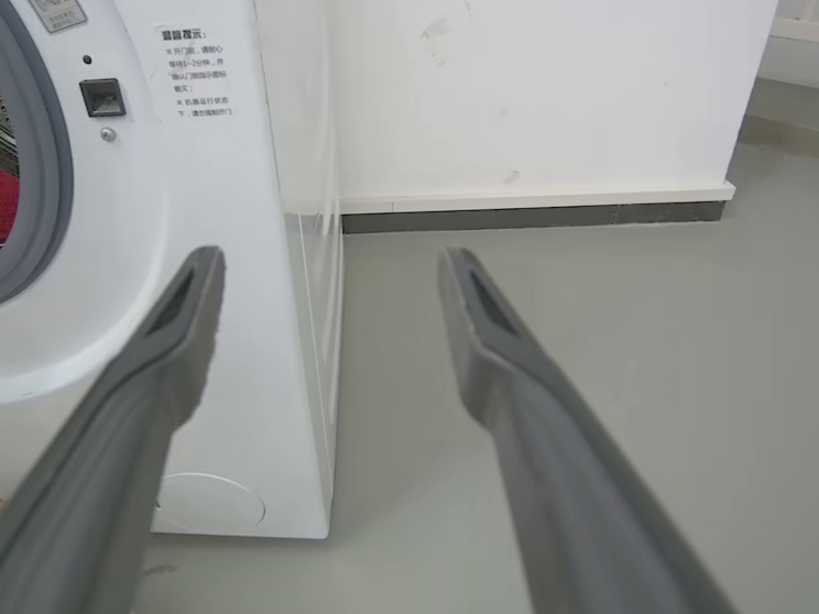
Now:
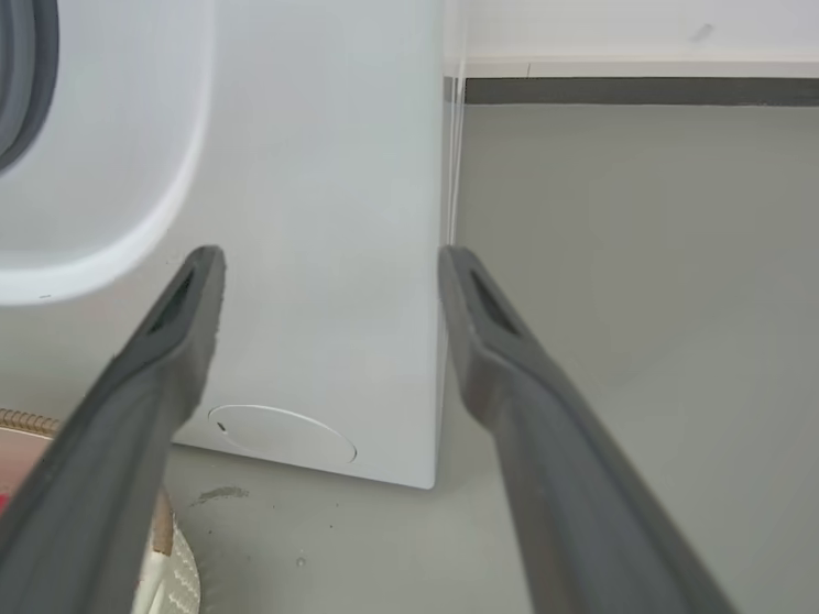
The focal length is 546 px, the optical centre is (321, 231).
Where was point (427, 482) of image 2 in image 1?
[322, 532]
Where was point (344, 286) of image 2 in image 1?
[248, 360]
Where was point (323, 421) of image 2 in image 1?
[240, 480]
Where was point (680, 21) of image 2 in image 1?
[496, 170]
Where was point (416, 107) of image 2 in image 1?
[277, 250]
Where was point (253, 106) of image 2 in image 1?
[191, 253]
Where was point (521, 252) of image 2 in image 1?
[395, 349]
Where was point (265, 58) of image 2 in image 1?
[198, 229]
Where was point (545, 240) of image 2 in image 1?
[413, 338]
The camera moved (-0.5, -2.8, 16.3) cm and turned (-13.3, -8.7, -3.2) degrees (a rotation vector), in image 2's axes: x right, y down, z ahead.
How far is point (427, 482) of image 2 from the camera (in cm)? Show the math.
In image 1: (322, 532)
Lens distortion: small
Without the rotation = (322, 532) rotated by (13.3, 8.7, 3.2) degrees = (390, 387)
Parallax in y = 387 − 482 = -95 px
Pixels from centre = 387 − 231 = 156 px
Depth = (focal length × move down − pixels from centre × move ahead) ÷ parallax = (546 × (-2.8) − 156 × 16.3) ÷ (-95) = (-1528.8 − 2542.8) ÷ (-95) = -4071.6 ÷ (-95) = 42.9 cm
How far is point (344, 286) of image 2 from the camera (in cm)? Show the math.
In image 1: (248, 360)
Lens distortion: small
Without the rotation = (248, 360) rotated by (13.3, 8.7, 3.2) degrees = (329, 228)
Parallax in y = 228 − 286 = -58 px
Pixels from centre = 228 − 231 = -3 px
Depth = (focal length × move down − pixels from centre × move ahead) ÷ parallax = (546 × (-2.8) − (-3) × 16.3) ÷ (-58) = (-1528.8 − (-48.9)) ÷ (-58) = -1479.9 ÷ (-58) = 25.5 cm
